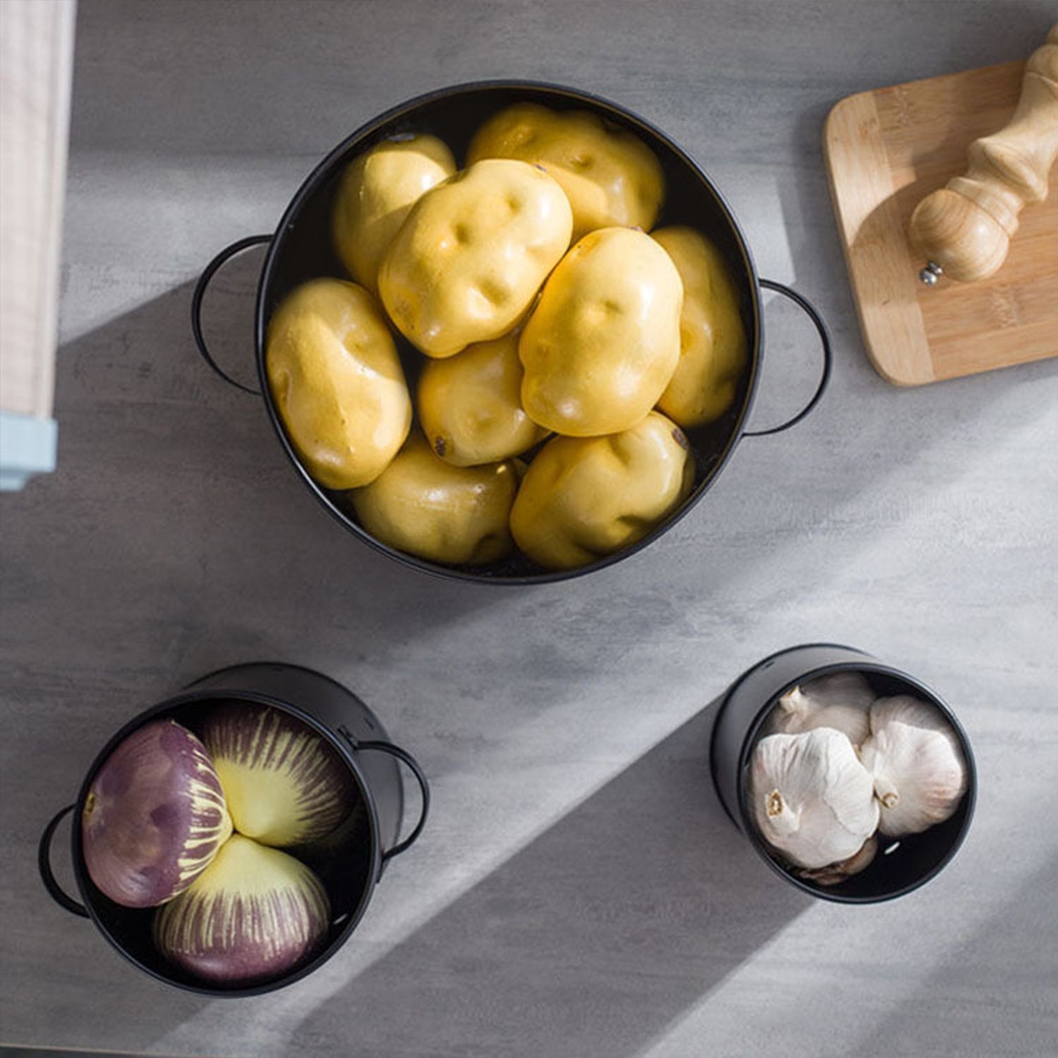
- the raw potato seen at (338, 381) how wide
I need it in inches. Just the number.
= 2.3
- Measured side to side, is the large black pot with potatoes seen at (509, 330) larger than 6 inches? (yes/no)
= Yes
- Tell me the width of the black canister with garlic seen at (843, 772) in the real world. I need it in inches. Just the number.
= 4.4
- How wide is the black metal pot seen at (456, 128), so I know how far to open the claw? I need it in inches. Just the number.
= 9.1
